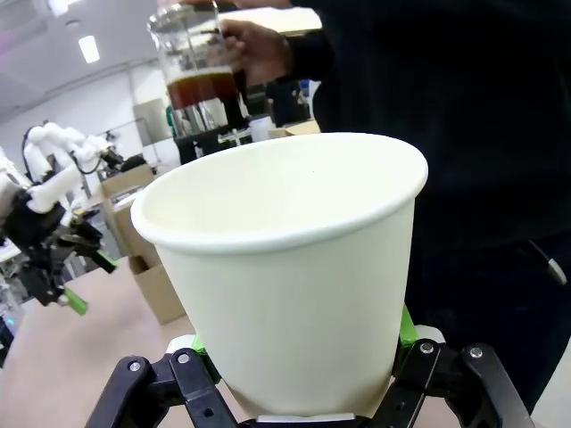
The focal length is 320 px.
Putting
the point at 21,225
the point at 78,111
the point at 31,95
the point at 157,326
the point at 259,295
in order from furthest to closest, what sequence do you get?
the point at 78,111 > the point at 31,95 > the point at 157,326 > the point at 21,225 > the point at 259,295

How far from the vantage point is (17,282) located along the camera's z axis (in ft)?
5.515

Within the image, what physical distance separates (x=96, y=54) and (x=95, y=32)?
2.985 ft

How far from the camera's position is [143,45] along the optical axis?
4442 mm

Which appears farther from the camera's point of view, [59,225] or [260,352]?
[59,225]

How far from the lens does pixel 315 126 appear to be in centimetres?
169.5

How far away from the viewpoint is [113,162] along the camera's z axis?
76.05 inches

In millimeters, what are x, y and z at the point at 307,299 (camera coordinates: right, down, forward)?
(5, 17, 68)

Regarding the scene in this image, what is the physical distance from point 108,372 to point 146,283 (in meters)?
0.141

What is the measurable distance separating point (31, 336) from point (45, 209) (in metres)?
0.374

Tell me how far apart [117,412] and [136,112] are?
629.0 centimetres

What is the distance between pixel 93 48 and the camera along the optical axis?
12.027 feet

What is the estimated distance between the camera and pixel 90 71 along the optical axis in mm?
4555

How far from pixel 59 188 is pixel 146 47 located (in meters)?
5.581

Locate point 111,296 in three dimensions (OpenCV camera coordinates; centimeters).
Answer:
(-35.0, 15.2, 57.3)

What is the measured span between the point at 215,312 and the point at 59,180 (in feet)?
1.168

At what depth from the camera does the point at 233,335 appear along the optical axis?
7.8cm

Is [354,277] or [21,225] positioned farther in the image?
[21,225]

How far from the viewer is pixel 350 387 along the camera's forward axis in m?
0.089

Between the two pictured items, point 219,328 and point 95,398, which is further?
point 95,398

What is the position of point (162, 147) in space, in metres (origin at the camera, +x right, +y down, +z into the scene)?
(-2.288, -1.356, 5.642)

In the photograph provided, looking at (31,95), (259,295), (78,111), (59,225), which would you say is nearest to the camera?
(259,295)

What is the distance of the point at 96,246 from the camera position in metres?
0.422
